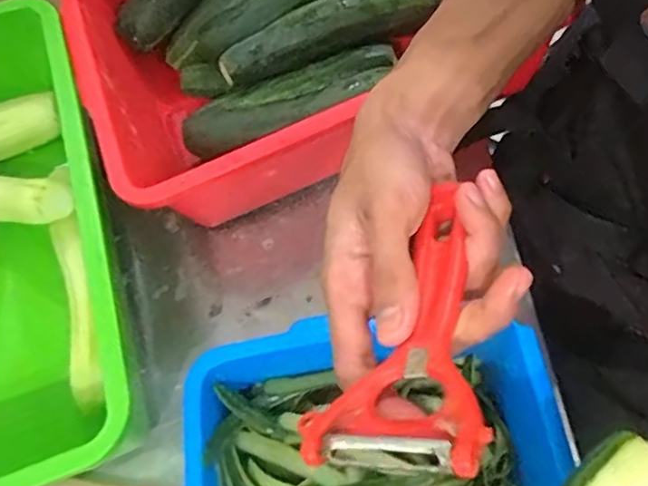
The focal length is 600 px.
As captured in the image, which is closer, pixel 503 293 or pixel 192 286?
pixel 503 293

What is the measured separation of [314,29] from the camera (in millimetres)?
525

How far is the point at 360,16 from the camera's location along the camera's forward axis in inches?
20.79

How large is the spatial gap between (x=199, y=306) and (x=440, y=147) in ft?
0.98

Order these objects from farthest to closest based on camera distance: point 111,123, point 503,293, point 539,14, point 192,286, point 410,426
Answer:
point 192,286 → point 111,123 → point 539,14 → point 503,293 → point 410,426

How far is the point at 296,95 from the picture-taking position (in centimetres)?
53.1

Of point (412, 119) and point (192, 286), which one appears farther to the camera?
point (192, 286)

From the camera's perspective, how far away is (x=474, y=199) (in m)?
0.27

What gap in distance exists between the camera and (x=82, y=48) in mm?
519

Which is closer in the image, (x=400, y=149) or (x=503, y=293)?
(x=503, y=293)

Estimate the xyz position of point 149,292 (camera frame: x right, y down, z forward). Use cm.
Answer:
(-15.1, 4.2, 54.8)

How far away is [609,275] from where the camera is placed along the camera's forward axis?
0.43 meters

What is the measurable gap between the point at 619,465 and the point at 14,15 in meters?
0.55

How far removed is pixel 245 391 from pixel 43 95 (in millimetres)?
337

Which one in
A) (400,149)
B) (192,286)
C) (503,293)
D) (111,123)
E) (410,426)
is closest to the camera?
(410,426)

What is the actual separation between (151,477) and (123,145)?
26.1cm

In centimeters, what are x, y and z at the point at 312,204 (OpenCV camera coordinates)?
(-1.0, -3.7, 57.3)

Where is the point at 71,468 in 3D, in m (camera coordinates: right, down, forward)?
(-0.144, 0.128, 0.374)

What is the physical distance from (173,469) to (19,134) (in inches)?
12.98

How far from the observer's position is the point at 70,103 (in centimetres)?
48.1

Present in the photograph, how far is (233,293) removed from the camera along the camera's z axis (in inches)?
21.55

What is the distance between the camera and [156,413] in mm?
512

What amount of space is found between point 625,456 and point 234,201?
1.144ft
